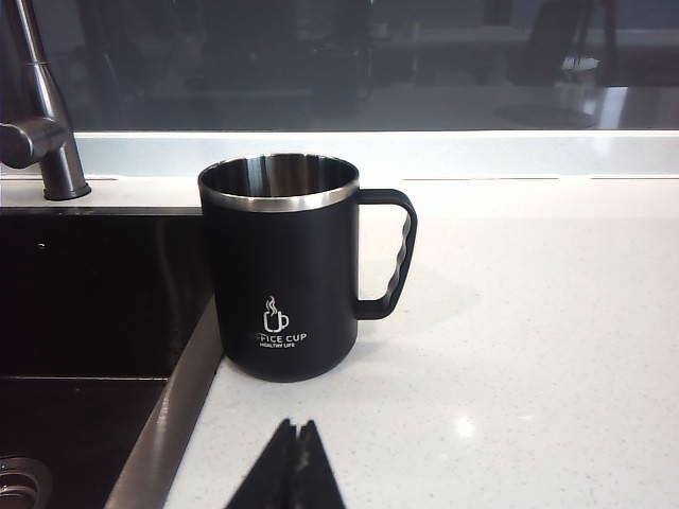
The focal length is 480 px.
To pick up the mug, how wide is it across (cm)? A rough figure will do. 11cm
Which one is more in the foreground, the mug or the faucet? the mug
